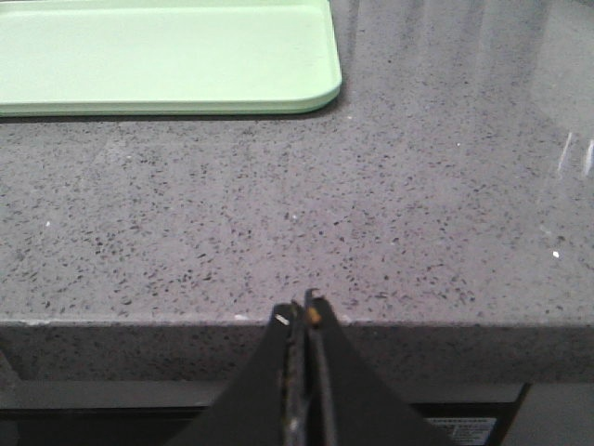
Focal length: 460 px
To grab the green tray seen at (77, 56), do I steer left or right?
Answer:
left
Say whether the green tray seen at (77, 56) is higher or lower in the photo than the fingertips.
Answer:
higher
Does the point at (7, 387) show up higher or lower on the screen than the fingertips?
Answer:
lower
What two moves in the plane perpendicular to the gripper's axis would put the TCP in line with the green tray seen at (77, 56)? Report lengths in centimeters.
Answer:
18.5 centimeters to the left, then 5.8 centimeters up
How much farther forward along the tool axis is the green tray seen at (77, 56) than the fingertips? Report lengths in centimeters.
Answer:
30.5 centimeters
